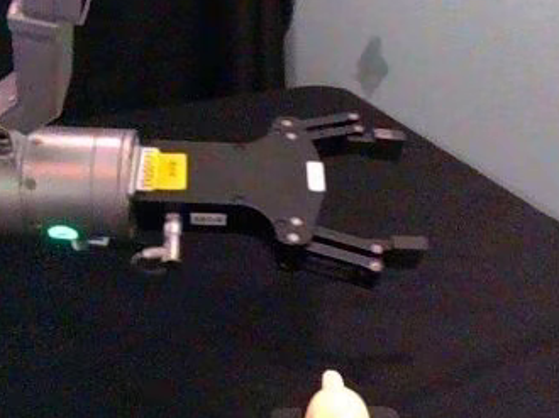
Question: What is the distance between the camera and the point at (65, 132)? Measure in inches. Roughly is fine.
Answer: 13 in or so.

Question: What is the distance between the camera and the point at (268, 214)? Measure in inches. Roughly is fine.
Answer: 13 in or so.

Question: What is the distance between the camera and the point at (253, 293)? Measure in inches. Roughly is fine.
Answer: 19 in or so.

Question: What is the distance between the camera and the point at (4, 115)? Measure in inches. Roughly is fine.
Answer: 12 in or so.

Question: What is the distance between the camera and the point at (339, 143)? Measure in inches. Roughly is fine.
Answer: 15 in or so.

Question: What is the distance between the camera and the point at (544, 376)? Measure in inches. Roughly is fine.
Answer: 16 in or so.

